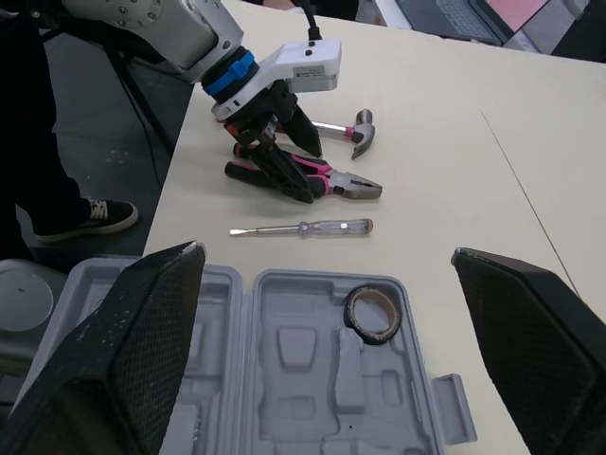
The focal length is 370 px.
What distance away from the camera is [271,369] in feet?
0.815

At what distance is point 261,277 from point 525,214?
1.011ft

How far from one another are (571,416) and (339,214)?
29.7 cm

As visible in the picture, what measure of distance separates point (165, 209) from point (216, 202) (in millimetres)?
44

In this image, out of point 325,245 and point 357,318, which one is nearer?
point 357,318

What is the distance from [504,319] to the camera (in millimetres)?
78

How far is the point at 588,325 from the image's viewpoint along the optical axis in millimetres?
61

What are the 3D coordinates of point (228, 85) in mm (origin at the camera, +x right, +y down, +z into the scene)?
(-59, -114, 290)

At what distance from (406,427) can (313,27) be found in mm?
313

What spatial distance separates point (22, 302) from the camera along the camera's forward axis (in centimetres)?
32.3

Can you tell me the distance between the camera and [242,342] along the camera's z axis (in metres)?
0.244

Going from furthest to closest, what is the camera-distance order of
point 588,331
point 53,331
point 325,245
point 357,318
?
point 325,245 → point 357,318 → point 53,331 → point 588,331

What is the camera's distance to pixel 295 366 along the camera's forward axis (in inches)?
9.92

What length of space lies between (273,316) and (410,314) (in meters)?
0.103

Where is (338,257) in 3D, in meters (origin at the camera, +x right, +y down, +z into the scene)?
(0.030, 0.024, 0.323)

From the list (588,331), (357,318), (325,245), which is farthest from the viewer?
(325,245)

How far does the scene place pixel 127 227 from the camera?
1.133 metres

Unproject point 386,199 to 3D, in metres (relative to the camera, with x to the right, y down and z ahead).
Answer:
(0.084, -0.031, 0.374)

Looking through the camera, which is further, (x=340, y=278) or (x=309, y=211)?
(x=309, y=211)

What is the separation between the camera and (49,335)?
8.64 inches

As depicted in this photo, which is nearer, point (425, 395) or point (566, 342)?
point (566, 342)

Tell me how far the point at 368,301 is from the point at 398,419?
0.276 feet

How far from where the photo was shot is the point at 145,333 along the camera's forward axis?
0.065 metres
